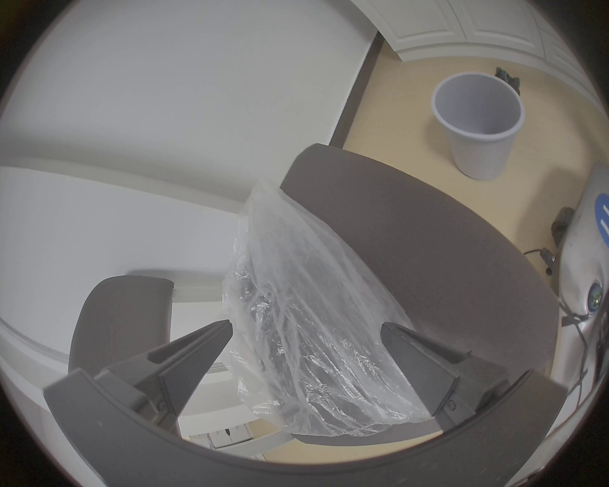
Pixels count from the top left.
What's the depth of the spot at pixel (185,279) in this frame? Answer: 34.9 centimeters.
closest to cam between the spot at pixel (200,180) and the spot at pixel (441,318)? Answer: The spot at pixel (441,318).
please estimate depth for the spot at pixel (426,141) Answer: 45.6 centimeters.
Give me the depth of the spot at pixel (416,152). Answer: 48.7 centimeters.
Work out how far the spot at pixel (427,226) is from the camera's viewpoint. Answer: 10.6 centimeters.
Quick sanity check: the spot at pixel (288,121) more than 30 centimeters out from the camera? Reply YES or NO. Answer: YES.
Measure the spot at pixel (441,318) to the spot at pixel (288,121), straight line. Answer: 77.4 centimeters.
